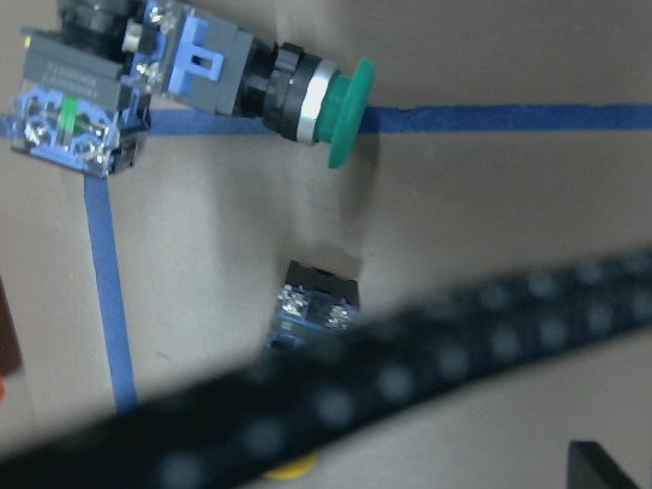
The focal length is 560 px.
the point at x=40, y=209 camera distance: 23.0 centimeters.
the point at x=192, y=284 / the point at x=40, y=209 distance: 6.7 centimeters.
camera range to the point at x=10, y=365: 24.7 centimeters.
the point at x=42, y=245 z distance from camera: 23.4 centimeters.
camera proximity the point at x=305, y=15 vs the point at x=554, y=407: The point at x=305, y=15.
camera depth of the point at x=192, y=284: 23.6 centimeters.
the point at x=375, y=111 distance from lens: 21.6 centimeters.
